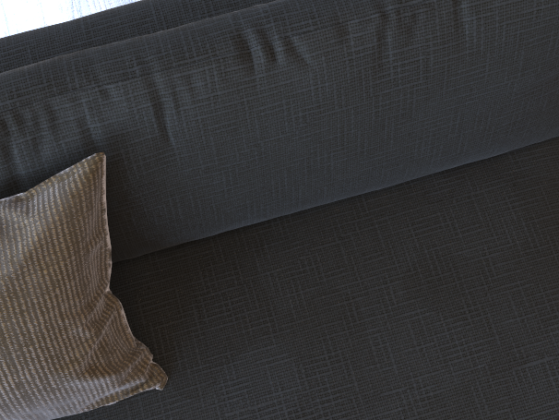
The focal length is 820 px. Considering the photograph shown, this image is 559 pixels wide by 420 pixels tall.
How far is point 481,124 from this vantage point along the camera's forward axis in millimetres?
1195

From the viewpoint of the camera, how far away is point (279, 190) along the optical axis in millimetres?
1173

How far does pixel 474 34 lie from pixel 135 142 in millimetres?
454

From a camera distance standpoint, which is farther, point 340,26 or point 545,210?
point 545,210

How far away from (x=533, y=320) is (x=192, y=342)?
506 mm

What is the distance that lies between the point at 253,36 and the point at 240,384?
0.50 metres

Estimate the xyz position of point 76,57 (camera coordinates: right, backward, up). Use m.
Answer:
(-0.25, -1.01, 0.19)

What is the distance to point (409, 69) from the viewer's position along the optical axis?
108 cm

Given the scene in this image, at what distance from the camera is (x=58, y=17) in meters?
1.80

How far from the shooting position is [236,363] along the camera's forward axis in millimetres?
1197

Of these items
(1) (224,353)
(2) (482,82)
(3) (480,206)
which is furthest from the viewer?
(3) (480,206)

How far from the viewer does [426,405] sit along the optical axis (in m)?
1.18

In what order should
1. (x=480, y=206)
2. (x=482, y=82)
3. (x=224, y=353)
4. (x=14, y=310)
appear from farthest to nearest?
(x=480, y=206), (x=224, y=353), (x=482, y=82), (x=14, y=310)

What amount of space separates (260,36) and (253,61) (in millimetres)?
31

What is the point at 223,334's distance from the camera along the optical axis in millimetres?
1212

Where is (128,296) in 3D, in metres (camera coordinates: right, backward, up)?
(-0.23, -1.23, -0.13)

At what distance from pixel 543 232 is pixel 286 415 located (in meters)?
0.49

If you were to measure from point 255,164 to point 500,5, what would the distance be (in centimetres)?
37

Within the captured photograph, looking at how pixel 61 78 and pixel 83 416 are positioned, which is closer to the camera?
pixel 61 78

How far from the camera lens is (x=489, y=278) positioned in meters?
1.25

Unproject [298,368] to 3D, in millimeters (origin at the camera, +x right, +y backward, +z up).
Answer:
(28, -1195, -233)

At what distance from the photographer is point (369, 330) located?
1217 mm
